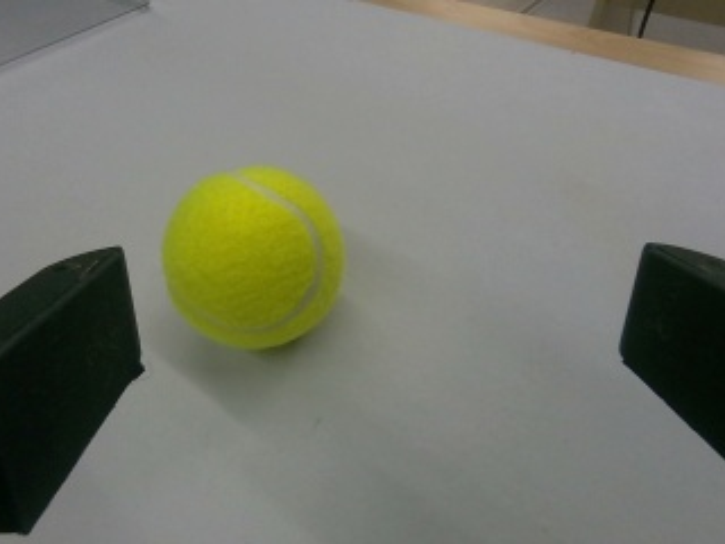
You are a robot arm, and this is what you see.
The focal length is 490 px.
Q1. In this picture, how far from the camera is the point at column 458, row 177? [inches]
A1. ~10.5 in

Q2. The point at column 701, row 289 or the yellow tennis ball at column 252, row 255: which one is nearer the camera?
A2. the point at column 701, row 289

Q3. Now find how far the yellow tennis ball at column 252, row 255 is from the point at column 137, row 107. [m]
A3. ~0.234 m

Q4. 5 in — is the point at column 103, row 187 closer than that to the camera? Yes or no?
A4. no

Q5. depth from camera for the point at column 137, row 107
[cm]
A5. ~32.5 cm

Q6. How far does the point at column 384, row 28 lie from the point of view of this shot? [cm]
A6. ~40.5 cm

